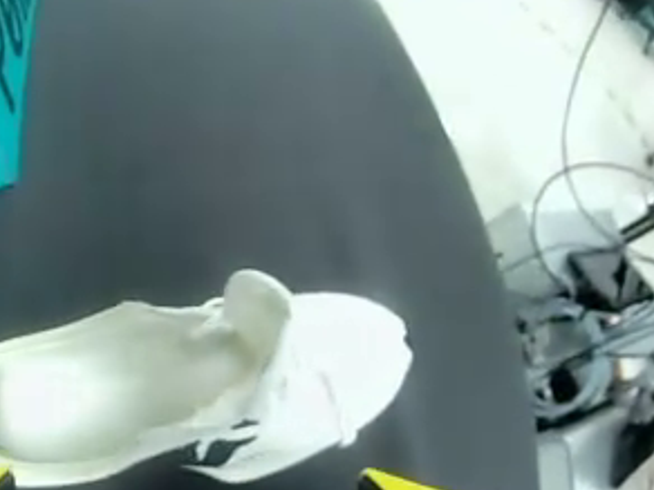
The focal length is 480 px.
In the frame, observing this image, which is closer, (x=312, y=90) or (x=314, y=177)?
(x=314, y=177)

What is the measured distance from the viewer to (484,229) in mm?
433

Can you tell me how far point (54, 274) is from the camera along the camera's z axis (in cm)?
28.8

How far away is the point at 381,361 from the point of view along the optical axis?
278mm

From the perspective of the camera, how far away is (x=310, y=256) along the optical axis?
357mm

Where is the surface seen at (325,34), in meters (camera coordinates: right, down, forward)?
(0.011, -0.224, 0.475)

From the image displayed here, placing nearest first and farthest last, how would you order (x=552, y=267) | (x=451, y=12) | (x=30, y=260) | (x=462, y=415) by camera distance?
(x=30, y=260) < (x=462, y=415) < (x=552, y=267) < (x=451, y=12)

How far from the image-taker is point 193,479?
26.6cm

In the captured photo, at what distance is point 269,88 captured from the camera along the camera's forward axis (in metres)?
0.42

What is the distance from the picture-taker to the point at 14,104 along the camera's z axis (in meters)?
0.30

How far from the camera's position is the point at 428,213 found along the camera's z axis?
1.358ft

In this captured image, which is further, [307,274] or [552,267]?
[552,267]

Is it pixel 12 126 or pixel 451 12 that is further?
pixel 451 12

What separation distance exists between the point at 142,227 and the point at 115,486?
184 mm

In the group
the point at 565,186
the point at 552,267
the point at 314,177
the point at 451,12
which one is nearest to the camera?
the point at 314,177

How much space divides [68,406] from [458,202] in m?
0.36

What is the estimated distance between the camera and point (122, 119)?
1.162ft

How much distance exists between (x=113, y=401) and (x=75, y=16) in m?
0.39

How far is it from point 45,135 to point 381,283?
0.967ft

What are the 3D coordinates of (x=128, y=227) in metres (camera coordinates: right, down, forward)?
(-0.141, -0.015, 0.319)

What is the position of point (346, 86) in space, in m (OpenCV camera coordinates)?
(0.025, -0.154, 0.448)

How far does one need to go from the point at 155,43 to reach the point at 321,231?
238mm

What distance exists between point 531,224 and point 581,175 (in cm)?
94.2
